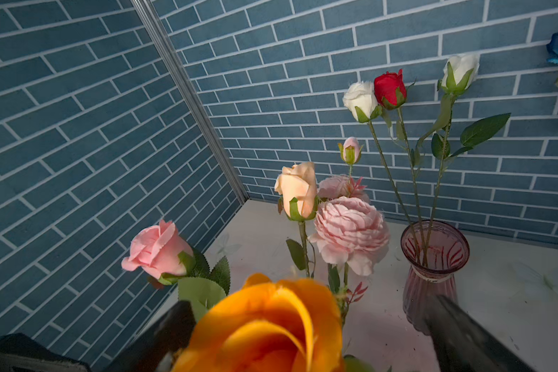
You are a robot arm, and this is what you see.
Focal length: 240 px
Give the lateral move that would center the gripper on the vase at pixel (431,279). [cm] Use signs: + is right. +20.6
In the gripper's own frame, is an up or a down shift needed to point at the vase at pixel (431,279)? down
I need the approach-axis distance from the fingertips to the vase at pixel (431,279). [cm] 21.5
